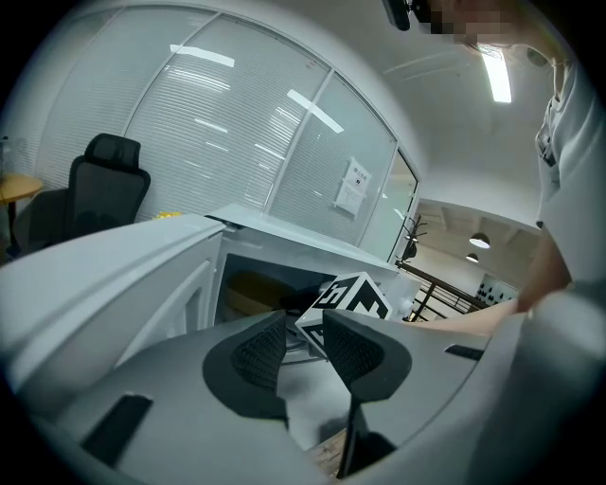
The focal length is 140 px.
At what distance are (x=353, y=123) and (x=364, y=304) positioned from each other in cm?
149.7

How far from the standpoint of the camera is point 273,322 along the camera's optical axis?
8.8cm

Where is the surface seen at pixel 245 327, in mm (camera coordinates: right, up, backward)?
(-35, -52, -75)

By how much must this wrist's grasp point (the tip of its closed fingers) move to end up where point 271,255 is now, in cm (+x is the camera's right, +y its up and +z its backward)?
(-4.5, 3.8, -4.8)

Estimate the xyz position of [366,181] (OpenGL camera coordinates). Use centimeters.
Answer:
(63.0, 61.0, -130.4)

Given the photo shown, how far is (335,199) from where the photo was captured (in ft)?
3.921

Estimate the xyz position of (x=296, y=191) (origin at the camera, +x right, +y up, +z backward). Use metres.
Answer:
(-0.053, 0.369, -1.012)

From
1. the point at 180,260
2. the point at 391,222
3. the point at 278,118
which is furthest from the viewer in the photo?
the point at 391,222

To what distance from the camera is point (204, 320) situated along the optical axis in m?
0.121

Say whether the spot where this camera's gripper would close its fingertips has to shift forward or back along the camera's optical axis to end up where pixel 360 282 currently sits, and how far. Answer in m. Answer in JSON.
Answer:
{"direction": "forward", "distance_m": 0.034}

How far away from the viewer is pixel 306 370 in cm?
23.9

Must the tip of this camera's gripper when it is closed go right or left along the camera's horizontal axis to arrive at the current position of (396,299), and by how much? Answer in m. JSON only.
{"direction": "right", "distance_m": 0.191}

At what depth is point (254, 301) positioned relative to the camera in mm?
258

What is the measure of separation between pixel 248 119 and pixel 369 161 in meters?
1.142

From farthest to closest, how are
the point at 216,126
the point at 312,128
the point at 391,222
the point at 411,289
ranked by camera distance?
the point at 391,222, the point at 312,128, the point at 216,126, the point at 411,289

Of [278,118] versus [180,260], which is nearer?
[180,260]

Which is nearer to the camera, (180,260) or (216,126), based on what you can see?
(180,260)

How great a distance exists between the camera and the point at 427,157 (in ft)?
5.859

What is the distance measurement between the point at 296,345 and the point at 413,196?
2.593 metres

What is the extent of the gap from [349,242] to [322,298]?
137.2 cm

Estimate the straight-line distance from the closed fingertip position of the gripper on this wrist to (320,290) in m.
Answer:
0.094

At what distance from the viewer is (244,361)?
60 mm

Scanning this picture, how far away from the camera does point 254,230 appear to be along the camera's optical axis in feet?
0.464

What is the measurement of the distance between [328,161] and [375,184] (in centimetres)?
66.0

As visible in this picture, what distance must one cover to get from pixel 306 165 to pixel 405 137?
161.0 cm

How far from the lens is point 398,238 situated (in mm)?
2002

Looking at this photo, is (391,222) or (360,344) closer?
(360,344)
